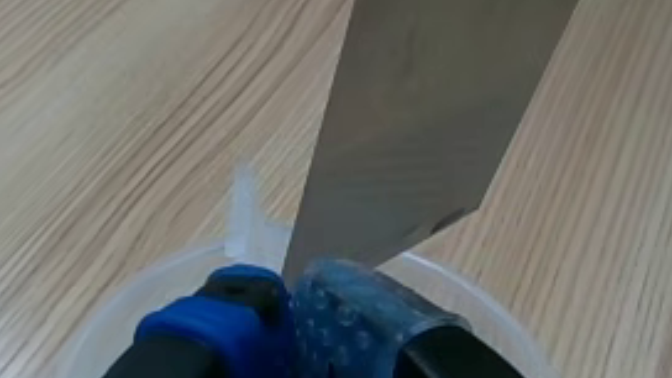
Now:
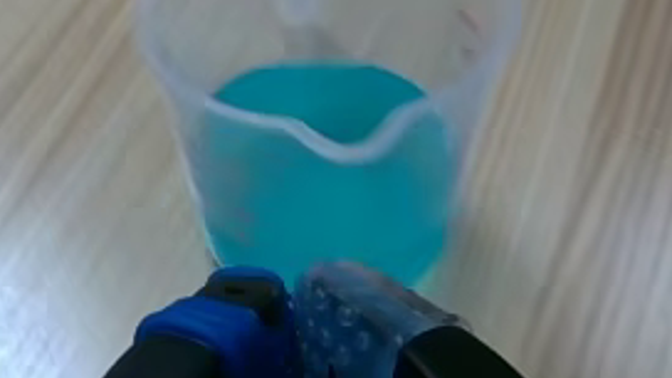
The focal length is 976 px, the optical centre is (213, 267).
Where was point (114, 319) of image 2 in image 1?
out of view
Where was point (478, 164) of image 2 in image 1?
out of view
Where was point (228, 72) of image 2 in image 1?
out of view
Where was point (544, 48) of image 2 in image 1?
out of view
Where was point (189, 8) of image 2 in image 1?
hidden
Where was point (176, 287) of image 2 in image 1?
out of view
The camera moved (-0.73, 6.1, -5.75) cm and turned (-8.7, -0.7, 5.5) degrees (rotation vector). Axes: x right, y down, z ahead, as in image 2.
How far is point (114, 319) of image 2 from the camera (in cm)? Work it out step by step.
Same point in image 1: out of view, so can't triangulate
Depth ~ 28.9 cm
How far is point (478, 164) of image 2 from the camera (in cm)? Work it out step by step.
Same point in image 1: out of view, so can't triangulate
Depth ~ 31.8 cm
